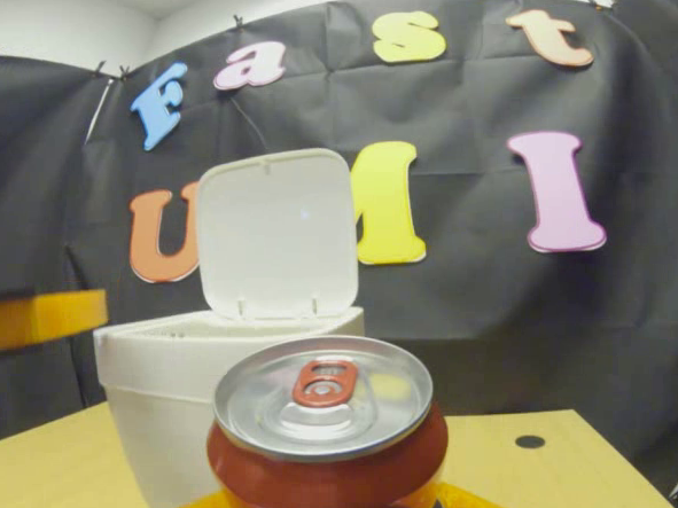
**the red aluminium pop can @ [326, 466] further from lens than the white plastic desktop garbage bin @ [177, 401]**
No.

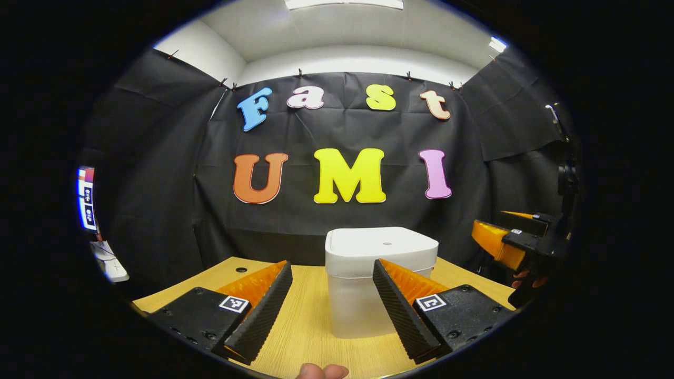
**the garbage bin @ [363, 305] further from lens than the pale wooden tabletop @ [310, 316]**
No.

